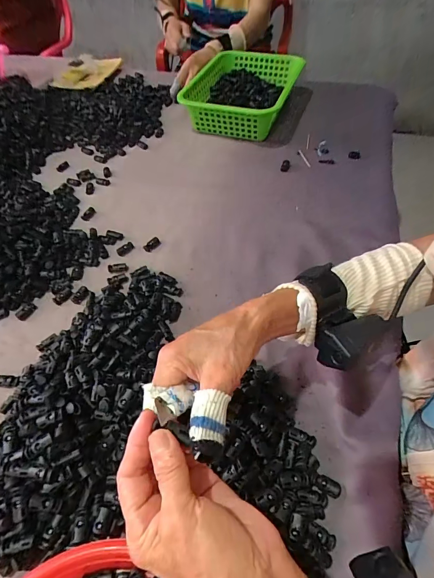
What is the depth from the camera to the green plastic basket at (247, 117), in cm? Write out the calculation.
Edge pixels: (176, 96), (288, 96)
Actual span parallel to the image plane: about 25.6 cm
Apparent span = 288 - 176 = 112 px
Focal length: about 330 px
Depth = focal length * actual span / apparent span = 330 * 25.6 / 112 = 75.4 cm
